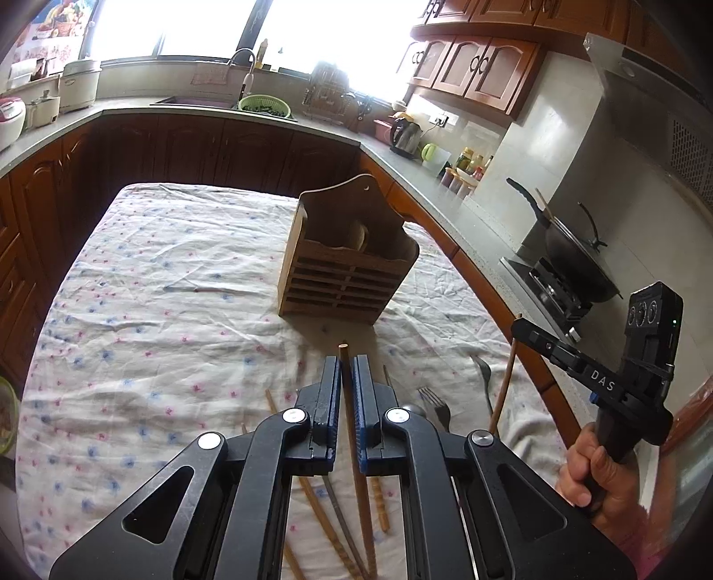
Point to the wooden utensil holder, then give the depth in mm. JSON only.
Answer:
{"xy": [346, 263], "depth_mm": 311}

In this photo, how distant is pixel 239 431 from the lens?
22.4cm

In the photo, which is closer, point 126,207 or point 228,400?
point 228,400

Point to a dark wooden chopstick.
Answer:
(352, 427)

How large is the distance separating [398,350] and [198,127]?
1.33 meters

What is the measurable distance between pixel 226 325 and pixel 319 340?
11.6 centimetres

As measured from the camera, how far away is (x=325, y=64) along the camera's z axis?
1.28 meters

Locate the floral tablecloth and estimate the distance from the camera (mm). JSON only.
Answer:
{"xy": [156, 289], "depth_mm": 297}

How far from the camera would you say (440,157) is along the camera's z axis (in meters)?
1.28

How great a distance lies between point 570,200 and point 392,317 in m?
0.86

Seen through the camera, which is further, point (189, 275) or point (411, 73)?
point (411, 73)

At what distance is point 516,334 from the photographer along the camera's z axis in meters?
0.20

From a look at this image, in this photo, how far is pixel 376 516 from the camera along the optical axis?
0.20m

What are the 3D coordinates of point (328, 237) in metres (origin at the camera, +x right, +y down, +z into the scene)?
(-0.018, -0.069, 0.337)

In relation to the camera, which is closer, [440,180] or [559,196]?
[559,196]

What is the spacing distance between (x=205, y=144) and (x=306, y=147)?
52.1cm

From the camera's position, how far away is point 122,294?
268 mm

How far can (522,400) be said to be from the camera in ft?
1.27

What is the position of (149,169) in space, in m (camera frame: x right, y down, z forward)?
(-1.004, -0.637, 1.059)

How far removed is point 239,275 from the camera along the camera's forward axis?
370 mm
